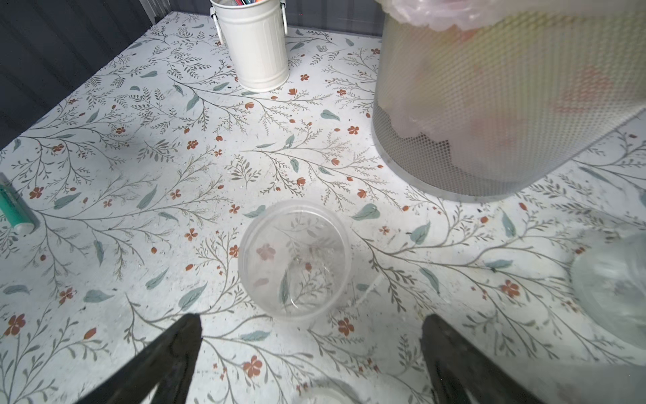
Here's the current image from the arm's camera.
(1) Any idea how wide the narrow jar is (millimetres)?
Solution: 124 mm
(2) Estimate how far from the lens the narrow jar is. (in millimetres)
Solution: 243 mm
